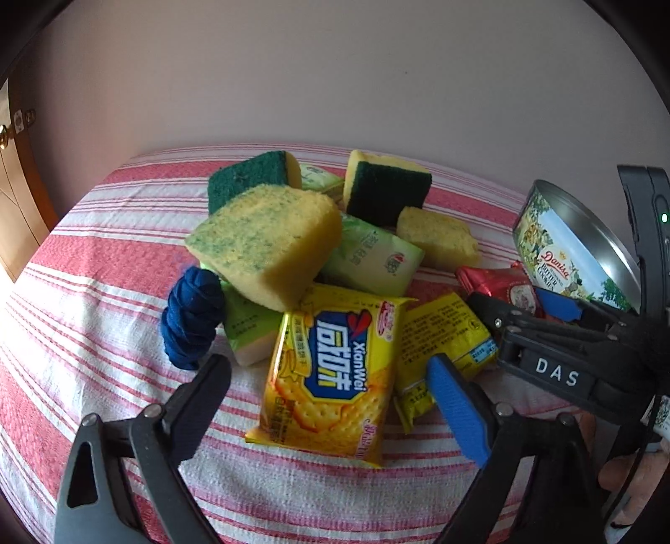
### Before the grasp: does the yellow cracker packet at pixel (329, 386) fit within a 2.3 cm grip aperture?
no

### Which is closer to the camera if you compare the yellow cracker packet at pixel (329, 386) and the red striped cloth?
The yellow cracker packet.

### Estimate how far the red striped cloth at pixel (140, 216) lies from the yellow cracker packet at pixel (329, 386) in the physical scene.
About 25.1 cm apart.

